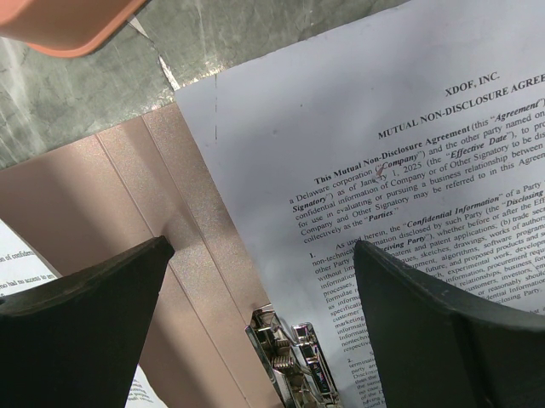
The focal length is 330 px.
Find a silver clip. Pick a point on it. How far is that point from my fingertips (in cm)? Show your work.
Where the fingertips would meet: at (258, 245), depth ≈ 14.9 cm
Silver clip: at (303, 384), depth ≈ 17.9 cm
Forward = object depth - fingertip depth = 17.9 - 14.9 = 3.0 cm
Right of the fingertips ≈ 2.3 cm
Down from the fingertips ≈ 7.9 cm
Distance = √(forward² + right² + down²) = √(3.0² + 2.3² + 7.9²) = 8.8 cm
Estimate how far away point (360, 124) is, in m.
0.131
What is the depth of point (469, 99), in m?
0.127
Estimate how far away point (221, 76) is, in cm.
12.4
